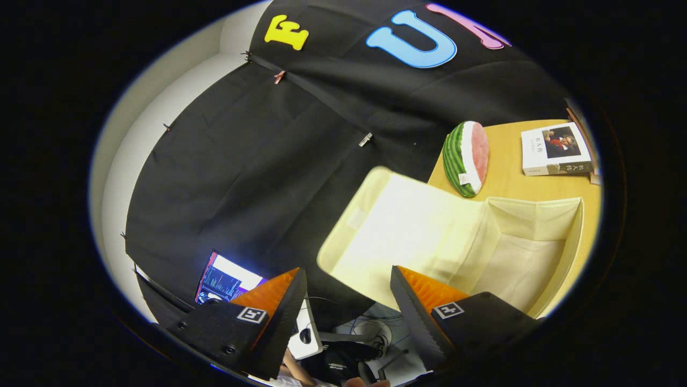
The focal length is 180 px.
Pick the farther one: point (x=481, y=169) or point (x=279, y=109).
point (x=279, y=109)
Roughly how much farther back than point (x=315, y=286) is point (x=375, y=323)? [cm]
18.3
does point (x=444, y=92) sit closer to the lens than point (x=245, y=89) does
Yep
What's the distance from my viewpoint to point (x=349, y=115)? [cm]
85.6
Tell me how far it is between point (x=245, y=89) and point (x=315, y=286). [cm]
134.2
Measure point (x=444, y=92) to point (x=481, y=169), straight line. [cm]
42.0
